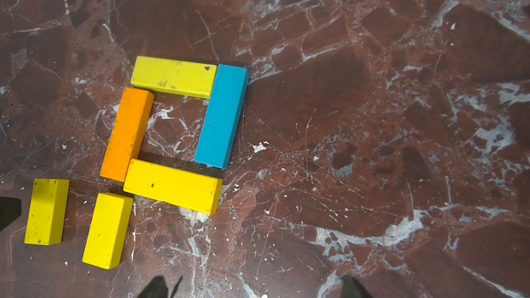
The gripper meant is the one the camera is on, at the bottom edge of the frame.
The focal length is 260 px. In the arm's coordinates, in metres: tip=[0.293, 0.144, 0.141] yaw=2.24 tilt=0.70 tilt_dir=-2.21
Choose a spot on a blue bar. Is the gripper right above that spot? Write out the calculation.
Blue bar: pixel (230, 80)
Going straight down, the gripper lands at: (286, 235)
Error right in the picture ≈ -0.049 m
Error up in the picture ≈ 0.130 m
Picture right, in the arm's axes = (cos(yaw), sin(yaw)) = (cos(2.24), sin(2.24)) = (-0.620, 0.784)
Picture up, in the arm's axes = (-sin(yaw), cos(yaw)) = (-0.784, -0.620)
Move = error right × picture right + error up × picture up = -0.049 × (-0.620, 0.784) + 0.130 × (-0.784, -0.620) = (-0.072, -0.119) m
Goal = tip + move = (0.293, 0.144) + (-0.072, -0.119) = (0.221, 0.025) m
Length of the move = √((-0.072)² + (-0.119)²) = 0.139 m
Lined up (within 0.02 m)? 0.139 ≥ 0.02, so no
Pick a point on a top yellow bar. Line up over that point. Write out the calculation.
Top yellow bar: pixel (176, 77)
Going straight down, the gripper lands at: (286, 235)
Error right in the picture ≈ -0.104 m
Error up in the picture ≈ 0.138 m
Picture right, in the arm's axes = (cos(yaw), sin(yaw)) = (cos(2.24), sin(2.24)) = (-0.620, 0.784)
Picture up, in the arm's axes = (-sin(yaw), cos(yaw)) = (-0.784, -0.620)
Move = error right × picture right + error up × picture up = -0.104 × (-0.620, 0.784) + 0.138 × (-0.784, -0.620) = (-0.044, -0.167) m
Goal = tip + move = (0.293, 0.144) + (-0.044, -0.167) = (0.249, -0.023) m
Length of the move = √((-0.044)² + (-0.167)²) = 0.173 m
Lined up before moving (within 0.02 m)? 0.173 ≥ 0.02, so no
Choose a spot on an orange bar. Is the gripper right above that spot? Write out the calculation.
Orange bar: pixel (127, 133)
Going straight down, the gripper lands at: (286, 235)
Error right in the picture ≈ -0.153 m
Error up in the picture ≈ 0.087 m
Picture right, in the arm's axes = (cos(yaw), sin(yaw)) = (cos(2.24), sin(2.24)) = (-0.620, 0.784)
Picture up, in the arm's axes = (-sin(yaw), cos(yaw)) = (-0.784, -0.620)
Move = error right × picture right + error up × picture up = -0.153 × (-0.620, 0.784) + 0.087 × (-0.784, -0.620) = (0.027, -0.174) m
Goal = tip + move = (0.293, 0.144) + (0.027, -0.174) = (0.320, -0.030) m
Length of the move = √(0.027² + (-0.174)²) = 0.176 m
Lined up (within 0.02 m)? 0.176 ≥ 0.02, so no
